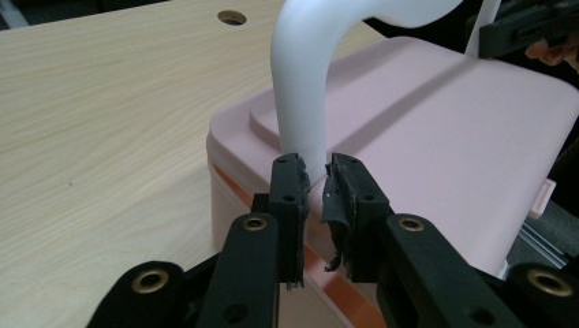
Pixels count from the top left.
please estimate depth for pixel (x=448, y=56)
It's 22.2 centimetres away.
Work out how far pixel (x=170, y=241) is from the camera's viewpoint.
About 26.8 centimetres.
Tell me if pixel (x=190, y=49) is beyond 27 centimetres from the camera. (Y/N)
Y
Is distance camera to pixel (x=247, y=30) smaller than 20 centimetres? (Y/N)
N
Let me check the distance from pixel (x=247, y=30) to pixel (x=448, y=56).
Just about 36.3 centimetres.
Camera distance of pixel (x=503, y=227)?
Its depth is about 11.2 centimetres.
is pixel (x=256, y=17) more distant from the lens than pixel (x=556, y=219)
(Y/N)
N
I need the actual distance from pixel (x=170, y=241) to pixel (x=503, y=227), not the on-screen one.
About 25.0 centimetres.
